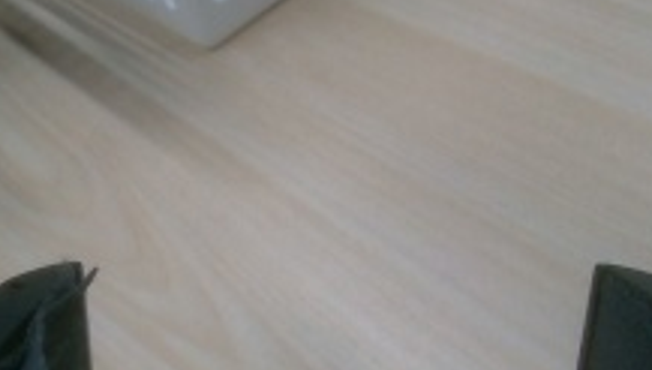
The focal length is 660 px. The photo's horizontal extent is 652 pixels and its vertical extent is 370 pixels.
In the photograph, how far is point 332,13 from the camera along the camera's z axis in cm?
25.4

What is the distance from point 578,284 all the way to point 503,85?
0.245ft

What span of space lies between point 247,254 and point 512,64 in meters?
0.104

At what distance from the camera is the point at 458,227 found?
178mm

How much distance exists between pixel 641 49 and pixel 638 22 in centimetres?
1.3

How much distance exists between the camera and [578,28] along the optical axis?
222mm

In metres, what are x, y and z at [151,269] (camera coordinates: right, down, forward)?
(-0.051, 0.025, 0.187)

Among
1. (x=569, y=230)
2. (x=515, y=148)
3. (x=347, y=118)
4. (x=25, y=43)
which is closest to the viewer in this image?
(x=569, y=230)

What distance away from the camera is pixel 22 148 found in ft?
0.783

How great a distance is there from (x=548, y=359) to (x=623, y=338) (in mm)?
62

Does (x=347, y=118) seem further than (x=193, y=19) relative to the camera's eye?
No

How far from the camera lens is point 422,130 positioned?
205 mm

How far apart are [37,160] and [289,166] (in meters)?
0.098

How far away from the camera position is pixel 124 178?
21.7cm

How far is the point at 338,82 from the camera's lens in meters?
0.228

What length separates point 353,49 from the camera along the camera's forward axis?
23.7 centimetres

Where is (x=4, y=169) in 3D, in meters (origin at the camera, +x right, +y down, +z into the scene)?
(-0.119, -0.006, 0.233)

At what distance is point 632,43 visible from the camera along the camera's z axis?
212mm

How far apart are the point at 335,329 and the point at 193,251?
52 mm

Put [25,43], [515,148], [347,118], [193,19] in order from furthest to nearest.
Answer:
[25,43], [193,19], [347,118], [515,148]

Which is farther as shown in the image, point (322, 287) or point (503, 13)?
point (503, 13)

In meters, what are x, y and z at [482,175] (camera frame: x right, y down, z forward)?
(0.043, -0.002, 0.188)

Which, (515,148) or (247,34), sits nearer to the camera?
(515,148)
